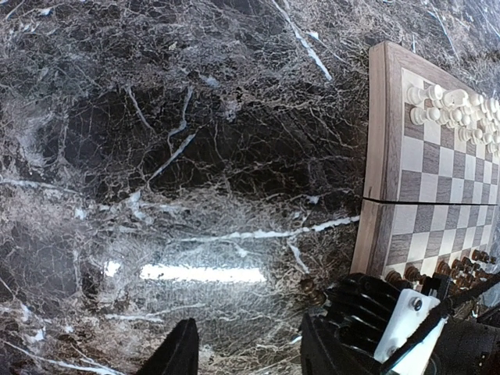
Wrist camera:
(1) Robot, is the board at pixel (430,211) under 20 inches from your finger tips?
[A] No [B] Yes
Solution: B
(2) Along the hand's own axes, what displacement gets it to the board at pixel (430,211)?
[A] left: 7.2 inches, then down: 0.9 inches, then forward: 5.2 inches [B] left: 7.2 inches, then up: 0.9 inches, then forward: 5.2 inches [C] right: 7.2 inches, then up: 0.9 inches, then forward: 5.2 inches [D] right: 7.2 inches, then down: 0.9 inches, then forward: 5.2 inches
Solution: D
